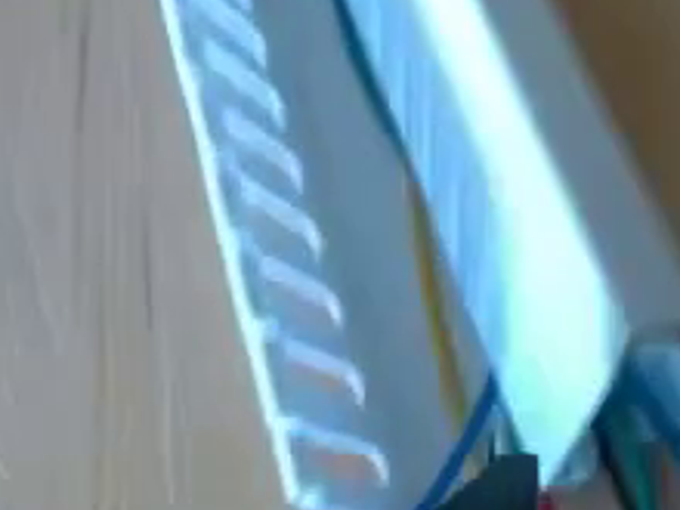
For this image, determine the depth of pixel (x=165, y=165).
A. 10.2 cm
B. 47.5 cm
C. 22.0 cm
C. 22.0 cm

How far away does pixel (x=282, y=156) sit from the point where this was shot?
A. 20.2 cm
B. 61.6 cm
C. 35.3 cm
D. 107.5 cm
A. 20.2 cm

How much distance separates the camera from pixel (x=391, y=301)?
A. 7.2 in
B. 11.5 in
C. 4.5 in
A. 7.2 in

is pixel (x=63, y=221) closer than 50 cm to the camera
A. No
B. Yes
B. Yes

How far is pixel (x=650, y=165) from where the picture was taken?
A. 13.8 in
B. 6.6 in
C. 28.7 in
B. 6.6 in

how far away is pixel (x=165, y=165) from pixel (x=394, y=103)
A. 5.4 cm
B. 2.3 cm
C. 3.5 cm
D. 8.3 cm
A. 5.4 cm

